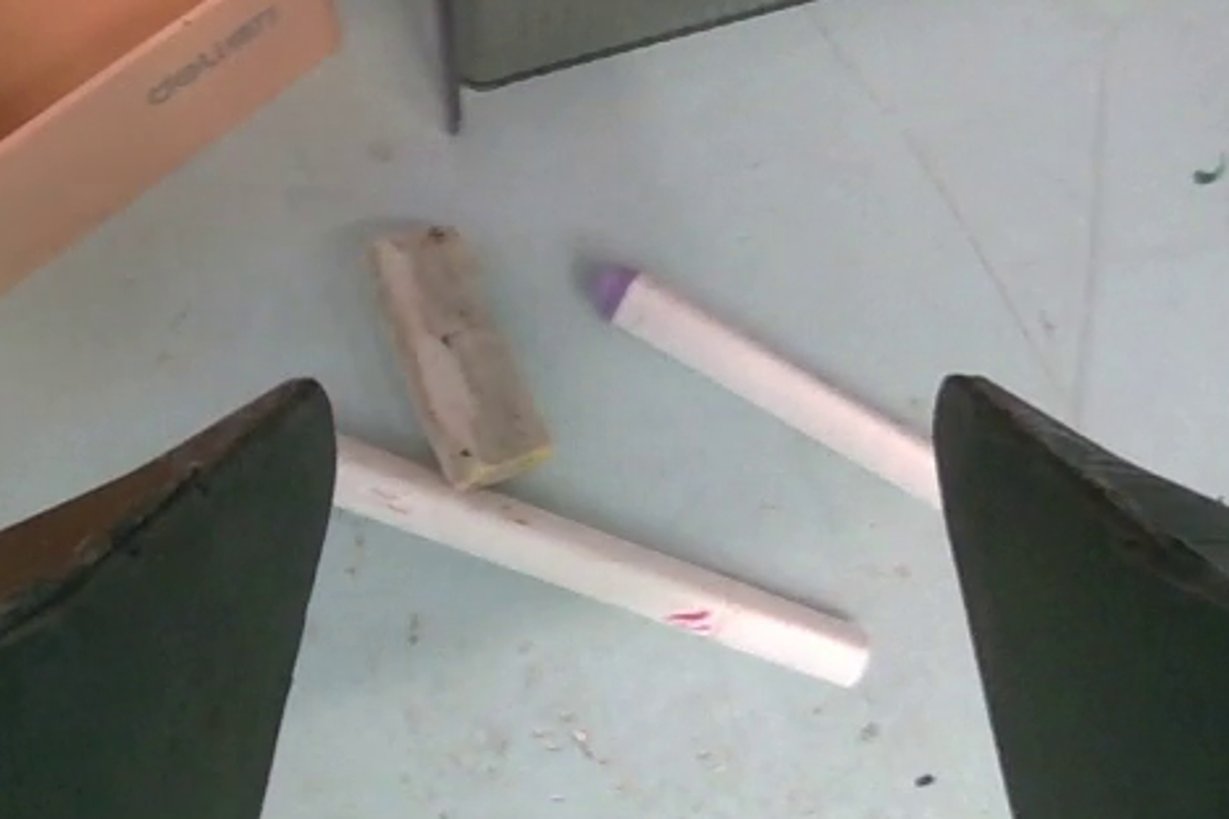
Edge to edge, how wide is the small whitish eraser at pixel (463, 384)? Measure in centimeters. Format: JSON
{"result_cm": 2.1}
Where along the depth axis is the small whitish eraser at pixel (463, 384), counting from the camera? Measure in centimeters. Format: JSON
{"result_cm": 22.9}
